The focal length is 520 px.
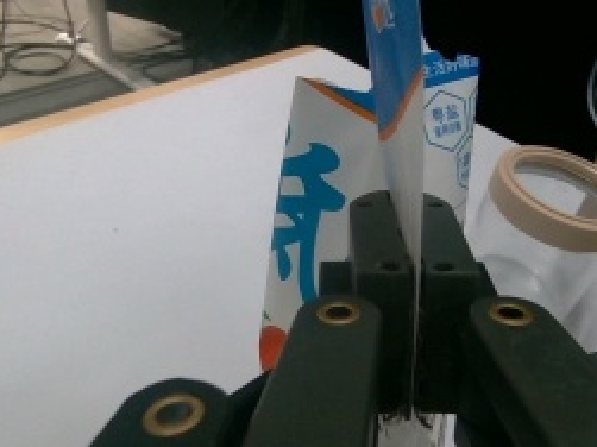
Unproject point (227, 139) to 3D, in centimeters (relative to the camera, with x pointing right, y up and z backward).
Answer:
(-5.8, 7.0, -44.4)

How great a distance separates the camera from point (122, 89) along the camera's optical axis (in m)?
1.826

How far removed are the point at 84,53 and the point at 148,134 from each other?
176.1cm

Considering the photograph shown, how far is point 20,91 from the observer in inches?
68.18

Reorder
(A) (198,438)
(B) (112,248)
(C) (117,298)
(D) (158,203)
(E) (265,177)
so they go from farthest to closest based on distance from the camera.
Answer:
(E) (265,177), (D) (158,203), (B) (112,248), (C) (117,298), (A) (198,438)

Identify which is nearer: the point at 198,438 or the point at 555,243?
the point at 198,438

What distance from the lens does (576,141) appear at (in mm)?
1149

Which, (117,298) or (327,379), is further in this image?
(117,298)

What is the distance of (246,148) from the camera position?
43.5 cm

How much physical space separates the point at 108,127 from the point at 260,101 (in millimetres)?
141

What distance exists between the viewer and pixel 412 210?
93 millimetres

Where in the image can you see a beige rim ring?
[562, 198]

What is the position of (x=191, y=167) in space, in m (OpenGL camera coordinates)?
(-0.080, 0.042, -0.405)

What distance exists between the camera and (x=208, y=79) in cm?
52.8

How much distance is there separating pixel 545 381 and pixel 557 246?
22.2 centimetres

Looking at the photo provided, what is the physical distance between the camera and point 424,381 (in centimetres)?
8.7

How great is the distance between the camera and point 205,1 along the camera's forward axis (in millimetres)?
1820
